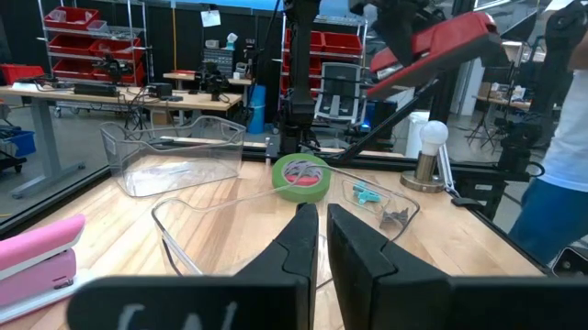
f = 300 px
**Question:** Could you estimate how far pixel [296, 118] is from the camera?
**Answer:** The camera is 713 mm from pixel [296, 118].

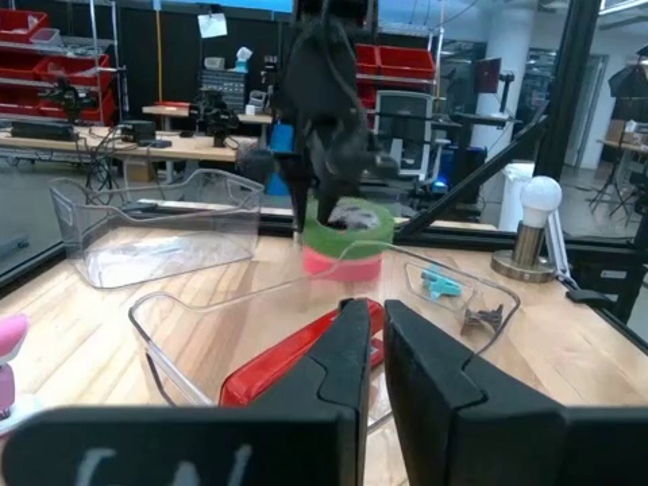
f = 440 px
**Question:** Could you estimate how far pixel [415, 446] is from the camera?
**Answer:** The camera is 77 mm from pixel [415, 446].

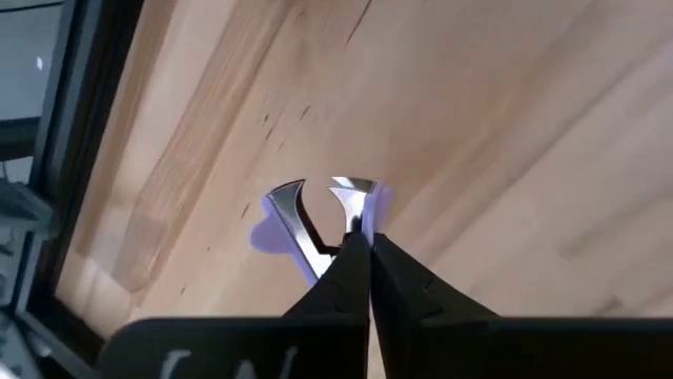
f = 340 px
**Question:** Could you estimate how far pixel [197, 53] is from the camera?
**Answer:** The camera is 155 mm from pixel [197, 53].

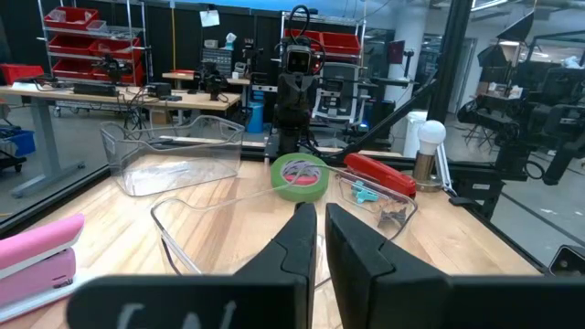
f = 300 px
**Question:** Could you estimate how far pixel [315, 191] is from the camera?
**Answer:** The camera is 544 mm from pixel [315, 191].

